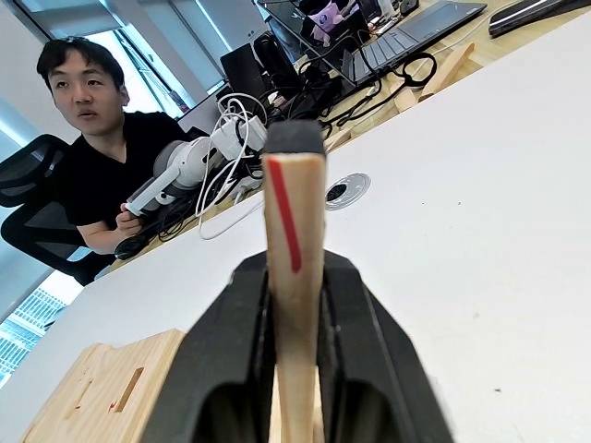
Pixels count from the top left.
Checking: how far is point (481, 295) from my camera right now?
About 0.147 m.
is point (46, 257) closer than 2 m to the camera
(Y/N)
Y.
